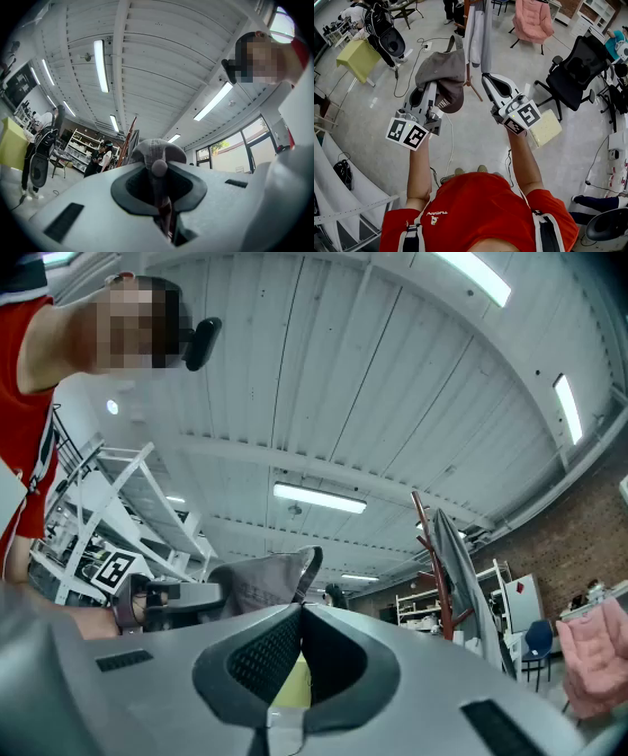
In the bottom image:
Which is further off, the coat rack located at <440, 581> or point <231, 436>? Point <231, 436>.
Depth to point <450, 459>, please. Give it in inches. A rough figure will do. Around 72 in.
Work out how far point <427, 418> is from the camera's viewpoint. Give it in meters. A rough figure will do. Around 1.50 m.
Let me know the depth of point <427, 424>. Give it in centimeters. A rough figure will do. Around 154 cm.
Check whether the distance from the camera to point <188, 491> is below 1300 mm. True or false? False.
